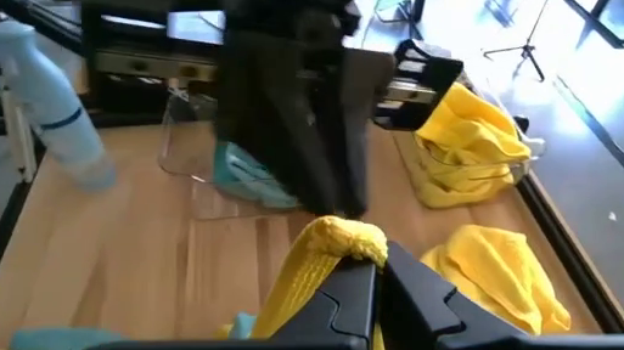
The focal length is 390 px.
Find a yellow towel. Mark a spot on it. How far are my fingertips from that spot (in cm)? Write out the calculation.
Where the fingertips would meet: at (381, 257), depth ≈ 10.9 cm
Yellow towel: at (471, 146), depth ≈ 53.2 cm
Ahead = object depth − fingertip depth = 53.2 − 10.9 = 42.3 cm
Right of the fingertips ≈ 16.3 cm
Down from the fingertips ≈ -7.8 cm
Distance = √(ahead² + right² + down²) = √(42.3² + 16.3² + (-7.8)²) = 46.0 cm
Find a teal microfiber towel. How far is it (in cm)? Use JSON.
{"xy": [62, 342], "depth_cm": 41.0}
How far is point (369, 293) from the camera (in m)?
0.07
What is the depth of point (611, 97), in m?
2.32
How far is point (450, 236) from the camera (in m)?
0.56
